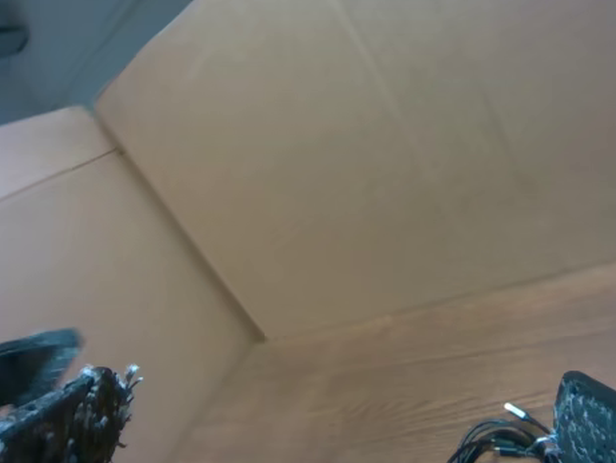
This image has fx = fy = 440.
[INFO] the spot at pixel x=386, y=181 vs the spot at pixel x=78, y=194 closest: spot at pixel x=386, y=181
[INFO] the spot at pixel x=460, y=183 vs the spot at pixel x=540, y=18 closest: spot at pixel x=540, y=18
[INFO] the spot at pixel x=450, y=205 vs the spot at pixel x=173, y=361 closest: spot at pixel x=450, y=205
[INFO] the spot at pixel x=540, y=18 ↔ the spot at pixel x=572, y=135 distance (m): 0.176
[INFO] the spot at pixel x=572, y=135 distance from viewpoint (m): 0.614
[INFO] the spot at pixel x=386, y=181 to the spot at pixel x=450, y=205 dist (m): 0.126
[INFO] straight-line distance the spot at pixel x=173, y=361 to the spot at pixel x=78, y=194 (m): 0.471
